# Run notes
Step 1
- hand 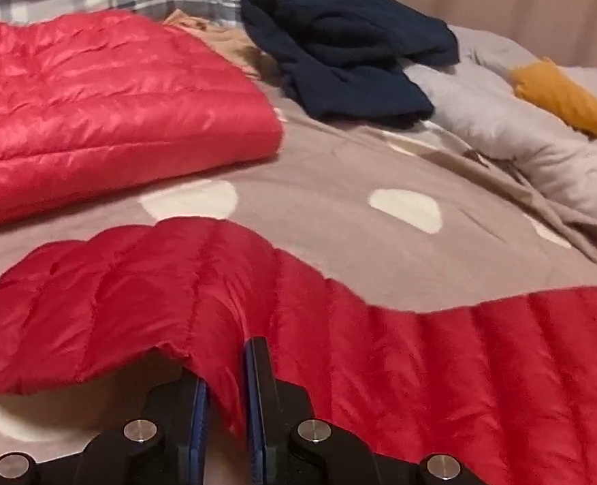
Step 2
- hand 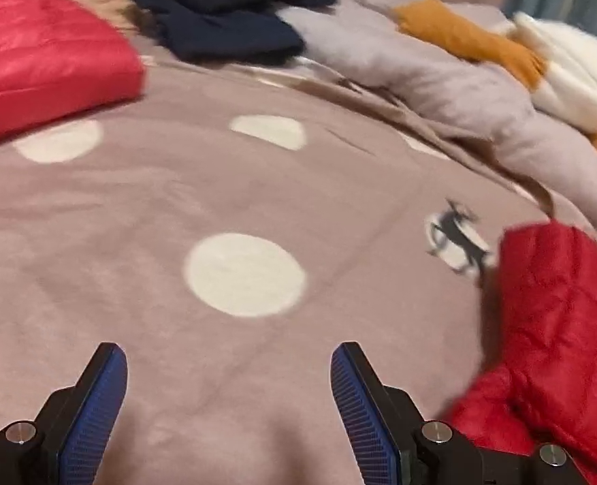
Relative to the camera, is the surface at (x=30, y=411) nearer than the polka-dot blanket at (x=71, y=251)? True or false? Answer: true
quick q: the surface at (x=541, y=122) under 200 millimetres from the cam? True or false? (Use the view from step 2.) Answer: false
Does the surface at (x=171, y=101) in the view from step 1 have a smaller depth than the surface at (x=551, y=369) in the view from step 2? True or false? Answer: false
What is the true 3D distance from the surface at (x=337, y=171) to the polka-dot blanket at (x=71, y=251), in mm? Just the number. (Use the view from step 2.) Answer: 219
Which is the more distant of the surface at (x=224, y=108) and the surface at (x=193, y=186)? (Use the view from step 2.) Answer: surface at (x=224, y=108)
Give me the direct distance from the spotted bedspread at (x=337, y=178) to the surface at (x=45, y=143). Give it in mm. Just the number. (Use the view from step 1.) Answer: 238
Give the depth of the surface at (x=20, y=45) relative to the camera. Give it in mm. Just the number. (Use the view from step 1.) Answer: 267
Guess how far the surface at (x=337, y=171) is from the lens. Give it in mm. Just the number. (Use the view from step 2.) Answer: 346
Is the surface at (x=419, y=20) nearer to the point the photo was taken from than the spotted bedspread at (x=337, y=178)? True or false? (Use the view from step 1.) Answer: false
